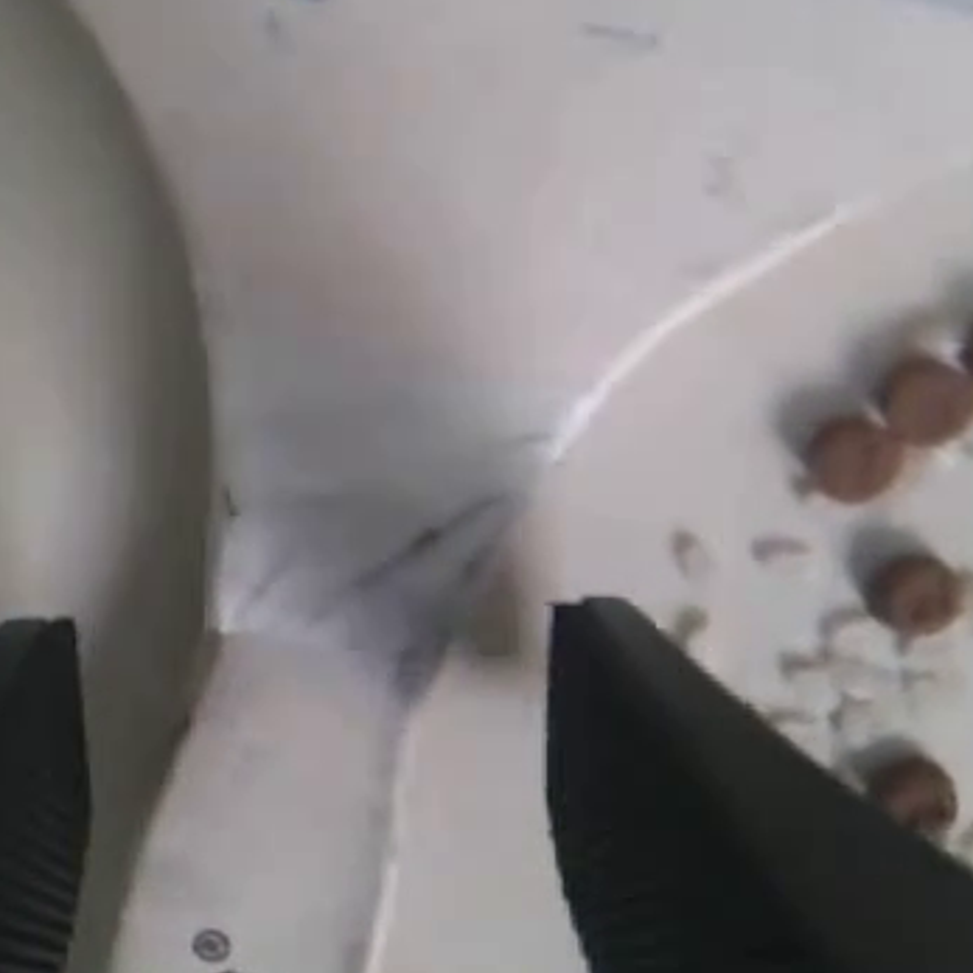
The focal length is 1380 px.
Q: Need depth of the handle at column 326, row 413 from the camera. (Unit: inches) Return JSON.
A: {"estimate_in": 4.6}
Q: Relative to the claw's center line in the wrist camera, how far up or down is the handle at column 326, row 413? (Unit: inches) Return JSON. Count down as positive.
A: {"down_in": -1.0}
